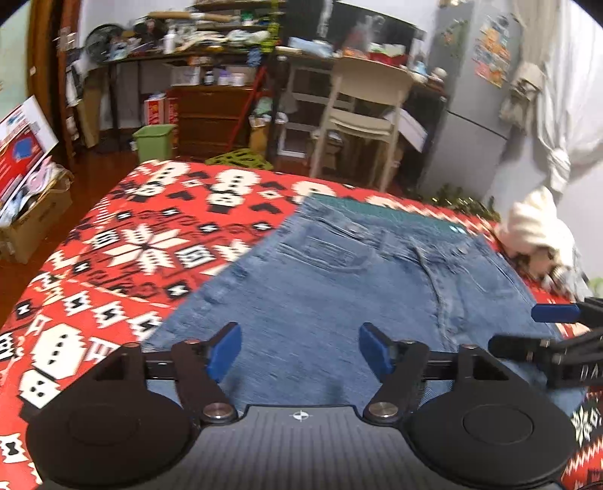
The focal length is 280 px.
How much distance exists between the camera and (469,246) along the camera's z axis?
38.9 centimetres

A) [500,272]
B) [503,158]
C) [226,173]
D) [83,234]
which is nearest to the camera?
[83,234]

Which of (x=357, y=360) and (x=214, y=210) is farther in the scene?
(x=214, y=210)

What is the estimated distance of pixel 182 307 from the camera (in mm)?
239

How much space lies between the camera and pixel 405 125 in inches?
55.57

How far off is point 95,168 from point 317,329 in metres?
1.983

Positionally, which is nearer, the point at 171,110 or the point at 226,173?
the point at 226,173

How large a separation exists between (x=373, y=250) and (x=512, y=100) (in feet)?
5.396

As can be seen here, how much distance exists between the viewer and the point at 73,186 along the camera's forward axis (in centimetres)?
126.2

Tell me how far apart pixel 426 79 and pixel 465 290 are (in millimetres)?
1551

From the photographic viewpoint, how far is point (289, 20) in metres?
1.111

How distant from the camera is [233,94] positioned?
1.409m

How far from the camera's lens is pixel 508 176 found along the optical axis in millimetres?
1417

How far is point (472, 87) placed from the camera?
1.138 metres

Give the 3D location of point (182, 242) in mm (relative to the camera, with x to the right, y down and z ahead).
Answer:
(-139, -23, 313)

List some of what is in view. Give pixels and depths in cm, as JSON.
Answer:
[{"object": "red patterned cloth", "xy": [143, 241], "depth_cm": 30.0}]

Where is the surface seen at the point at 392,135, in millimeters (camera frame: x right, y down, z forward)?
(416, -564, 1120)

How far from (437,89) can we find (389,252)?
5.003ft
